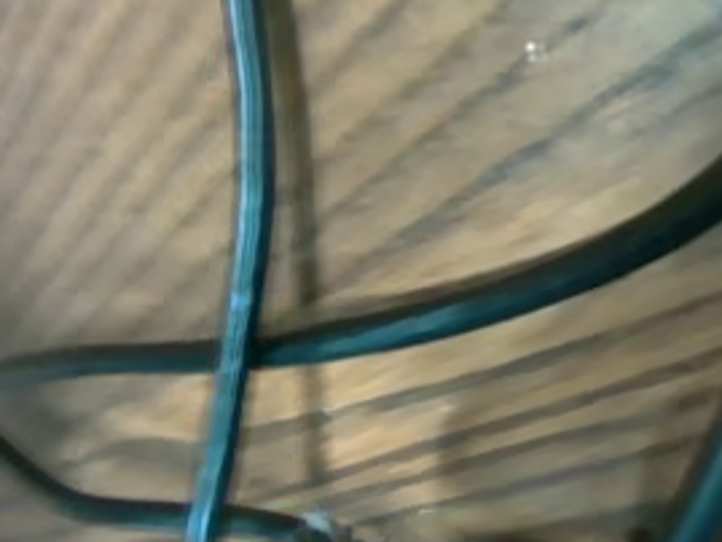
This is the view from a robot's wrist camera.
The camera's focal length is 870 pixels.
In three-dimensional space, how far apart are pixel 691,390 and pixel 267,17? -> Looks like 70 millimeters.
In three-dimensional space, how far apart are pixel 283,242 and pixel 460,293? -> Looks like 30 millimeters.
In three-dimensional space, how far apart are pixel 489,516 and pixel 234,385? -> Looks like 45 millimeters.
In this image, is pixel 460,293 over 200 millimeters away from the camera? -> nope
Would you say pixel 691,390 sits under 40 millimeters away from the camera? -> nope
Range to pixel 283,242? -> Close to 126 millimeters.
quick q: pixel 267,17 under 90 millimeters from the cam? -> nope
